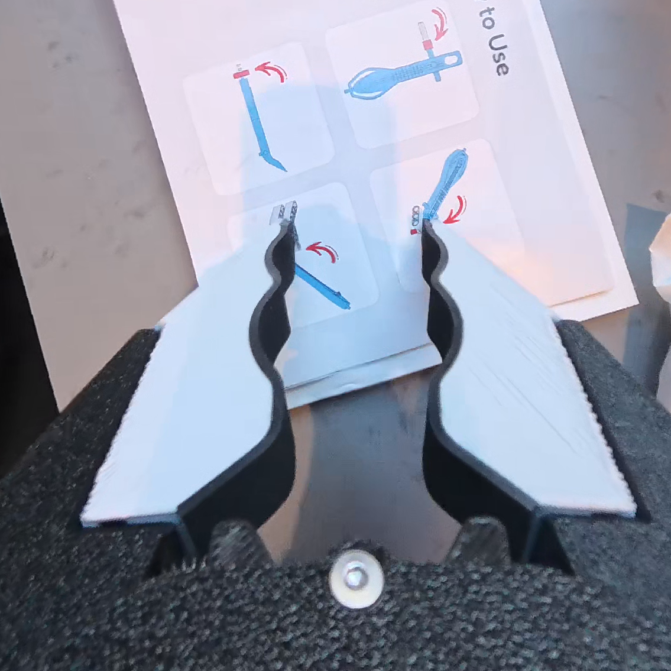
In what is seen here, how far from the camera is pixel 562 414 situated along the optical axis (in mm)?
76

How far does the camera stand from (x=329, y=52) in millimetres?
145

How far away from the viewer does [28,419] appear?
255 mm

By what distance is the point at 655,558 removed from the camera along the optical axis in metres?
0.059

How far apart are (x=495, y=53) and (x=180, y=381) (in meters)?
0.139

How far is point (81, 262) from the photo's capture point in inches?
6.41

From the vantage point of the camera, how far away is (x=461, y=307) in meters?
0.098

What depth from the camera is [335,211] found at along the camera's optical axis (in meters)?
0.152

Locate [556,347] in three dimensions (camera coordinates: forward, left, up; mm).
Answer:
(88, -42, -1)

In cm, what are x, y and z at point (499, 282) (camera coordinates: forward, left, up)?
(10.4, -3.8, 1.3)

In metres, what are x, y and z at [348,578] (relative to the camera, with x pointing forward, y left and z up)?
(0.061, -0.002, -0.028)

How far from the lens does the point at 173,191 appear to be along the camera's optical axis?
6.17 inches

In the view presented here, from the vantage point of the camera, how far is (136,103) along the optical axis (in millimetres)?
155
